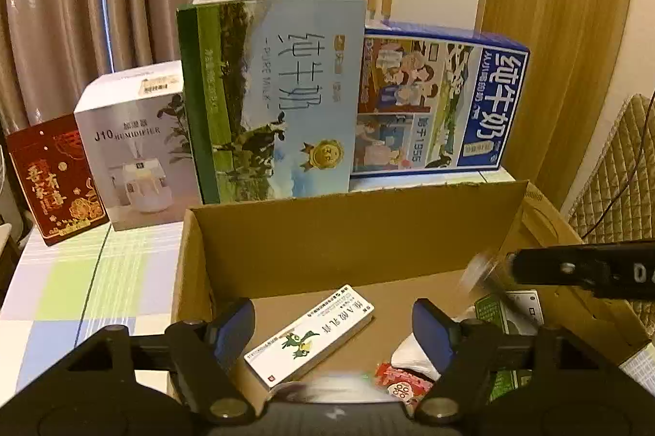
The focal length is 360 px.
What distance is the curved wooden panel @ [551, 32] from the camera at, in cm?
55.5 cm
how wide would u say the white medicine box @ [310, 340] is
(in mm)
43 mm
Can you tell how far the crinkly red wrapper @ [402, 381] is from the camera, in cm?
28.8 cm
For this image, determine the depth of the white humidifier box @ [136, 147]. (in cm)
36.3 cm
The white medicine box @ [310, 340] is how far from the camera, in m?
0.304 m
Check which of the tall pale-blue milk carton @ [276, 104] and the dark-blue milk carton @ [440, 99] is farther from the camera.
the dark-blue milk carton
